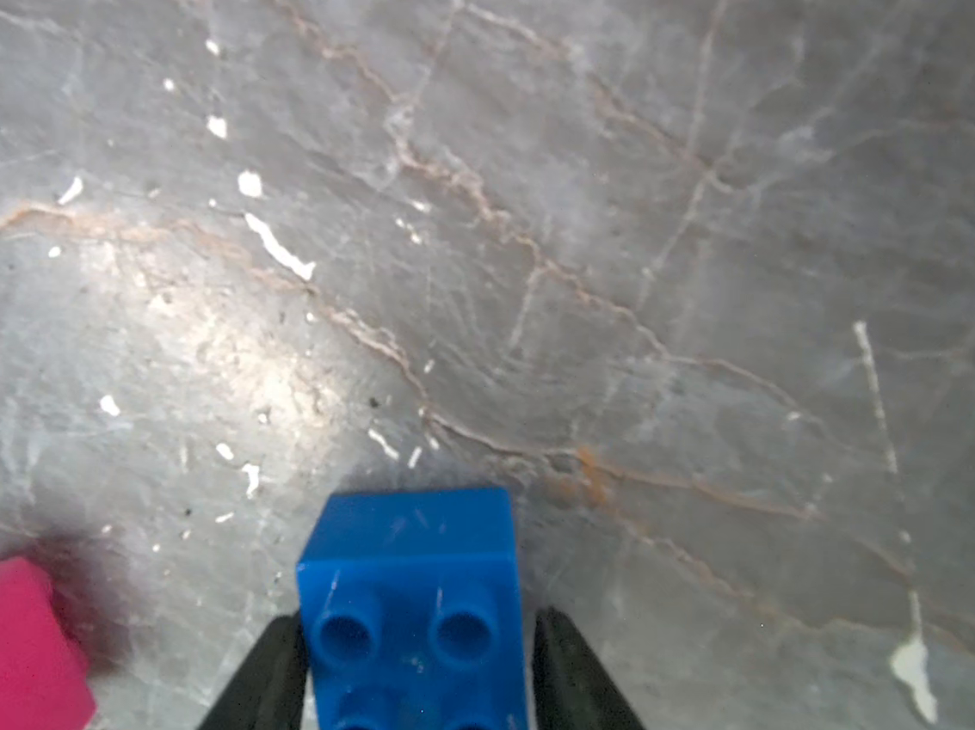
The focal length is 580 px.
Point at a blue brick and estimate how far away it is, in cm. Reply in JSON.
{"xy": [411, 610], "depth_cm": 8.3}
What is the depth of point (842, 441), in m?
0.091
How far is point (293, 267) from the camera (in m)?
0.094
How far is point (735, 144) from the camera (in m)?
0.084
